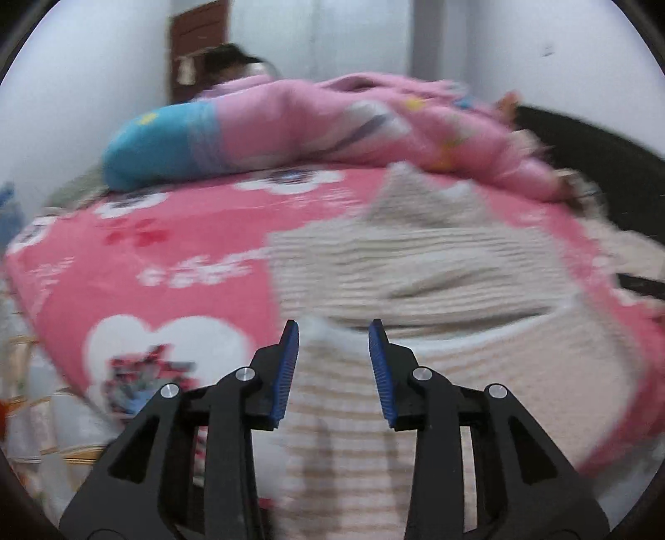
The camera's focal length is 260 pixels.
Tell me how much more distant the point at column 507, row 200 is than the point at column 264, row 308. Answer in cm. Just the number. 36.1
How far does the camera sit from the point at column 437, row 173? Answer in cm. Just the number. 72.2
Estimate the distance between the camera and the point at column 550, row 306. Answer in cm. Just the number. 22.2
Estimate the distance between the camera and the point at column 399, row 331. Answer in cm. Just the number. 21.2
